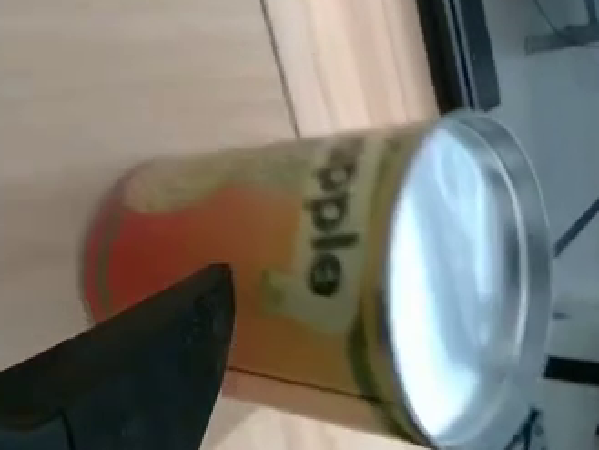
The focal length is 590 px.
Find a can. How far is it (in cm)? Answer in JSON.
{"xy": [375, 228], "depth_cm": 9.9}
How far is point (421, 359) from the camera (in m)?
0.104
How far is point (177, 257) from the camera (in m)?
0.129
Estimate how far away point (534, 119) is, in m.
2.614
